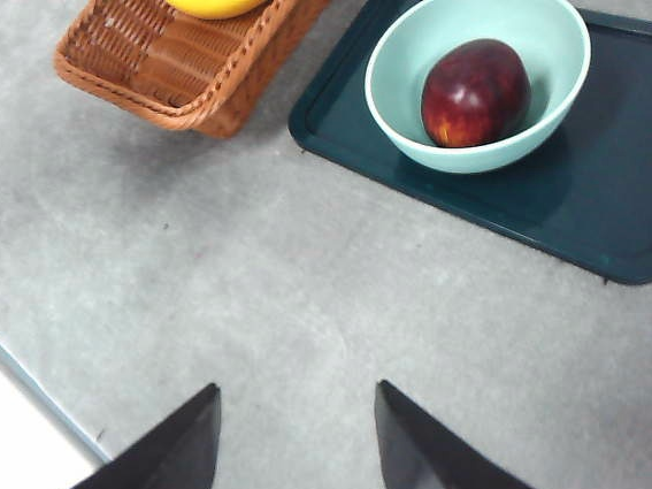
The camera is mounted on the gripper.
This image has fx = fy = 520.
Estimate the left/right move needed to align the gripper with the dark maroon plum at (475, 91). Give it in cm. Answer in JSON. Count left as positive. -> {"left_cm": -9.9}
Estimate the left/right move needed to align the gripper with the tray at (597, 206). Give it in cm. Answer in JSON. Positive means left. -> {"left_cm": -17.1}
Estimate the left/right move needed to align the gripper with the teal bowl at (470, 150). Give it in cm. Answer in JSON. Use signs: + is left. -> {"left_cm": -9.1}
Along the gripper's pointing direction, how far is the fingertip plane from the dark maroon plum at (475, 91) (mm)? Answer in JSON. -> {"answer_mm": 200}
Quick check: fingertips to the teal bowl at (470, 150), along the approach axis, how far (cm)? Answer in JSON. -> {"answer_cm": 17.4}
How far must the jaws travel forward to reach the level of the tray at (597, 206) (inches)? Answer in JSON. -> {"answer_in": 7.3}
